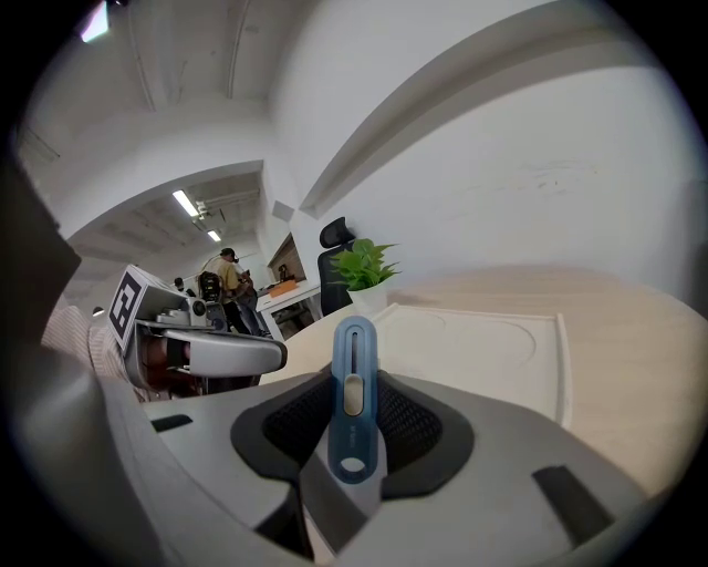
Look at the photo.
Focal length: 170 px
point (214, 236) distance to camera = 4.2 meters
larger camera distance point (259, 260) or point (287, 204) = point (259, 260)
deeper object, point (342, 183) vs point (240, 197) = point (240, 197)
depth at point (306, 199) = 1.3 meters
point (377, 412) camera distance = 0.1 meters
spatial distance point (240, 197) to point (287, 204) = 2.6 meters
